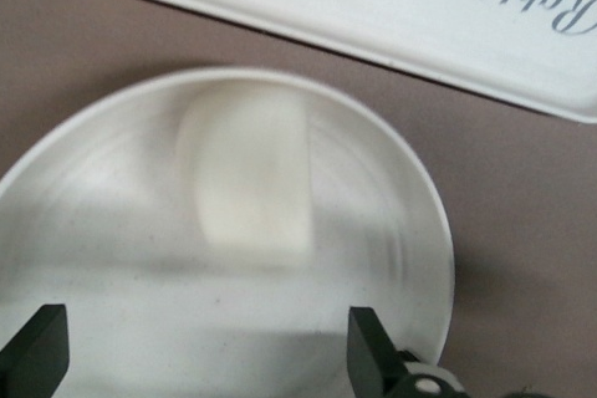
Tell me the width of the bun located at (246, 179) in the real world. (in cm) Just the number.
4.9

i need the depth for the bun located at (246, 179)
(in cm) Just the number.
17.9

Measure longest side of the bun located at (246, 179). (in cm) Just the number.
7.3

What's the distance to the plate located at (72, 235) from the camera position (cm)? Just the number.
18.2

